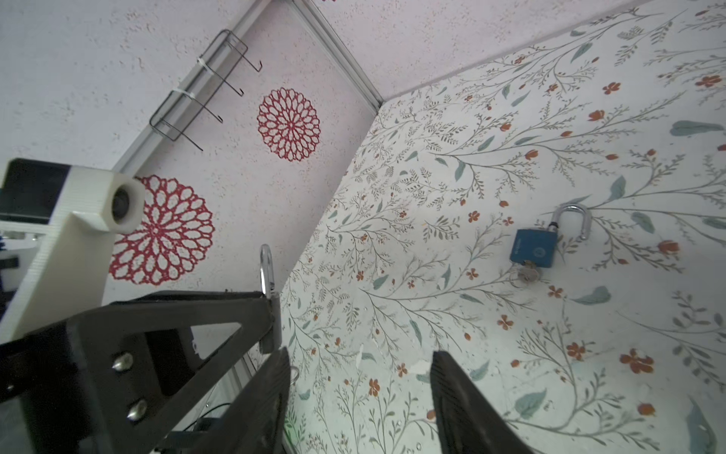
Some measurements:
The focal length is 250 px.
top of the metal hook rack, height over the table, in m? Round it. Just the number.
0.37
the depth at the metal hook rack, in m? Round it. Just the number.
0.50
